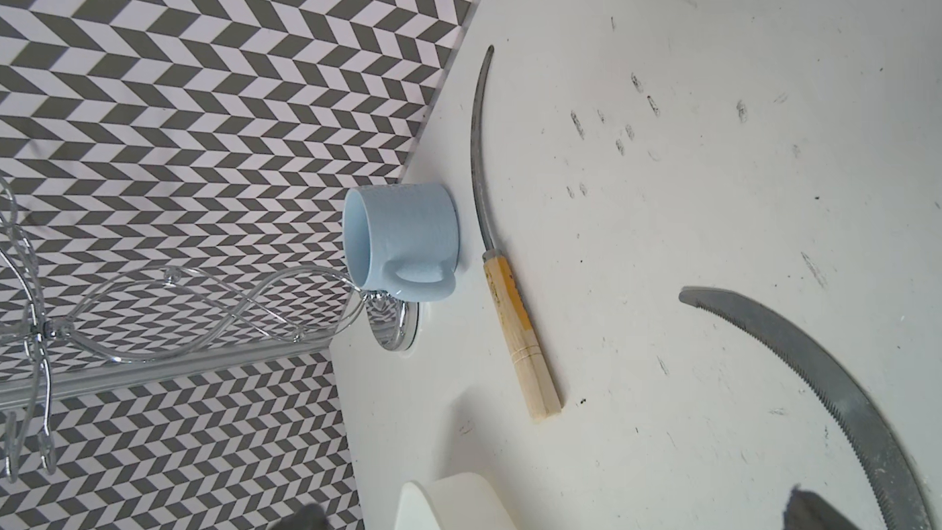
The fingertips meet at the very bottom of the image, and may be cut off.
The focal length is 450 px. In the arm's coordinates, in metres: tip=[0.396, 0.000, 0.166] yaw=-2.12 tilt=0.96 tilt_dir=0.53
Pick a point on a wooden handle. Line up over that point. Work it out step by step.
Wooden handle: at (515, 322)
Spot straight below the gripper: (814, 373)
Error right in the image ≈ -0.191 m
Error up in the image ≈ -0.010 m (measured parallel to the ground, though from here the point appears above the landing spot)
Image right, in the arm's axes = (cos(yaw), sin(yaw)) = (cos(-2.12), sin(-2.12)) = (-0.522, -0.853)
Image up, in the arm's axes = (-sin(yaw), cos(yaw)) = (0.853, -0.522)
Move = error right * image right + error up * image up = -0.191 * (-0.522, -0.853) + (-0.010) * (0.853, -0.522) = (0.091, 0.168) m
Goal = tip + move = (0.396, 0.000) + (0.091, 0.168) = (0.487, 0.168) m
Distance to move = sqrt(0.091^2 + 0.168^2) = 0.191 m
Lined up to begin with (within 0.02 m)? 0.191 >= 0.02, so no
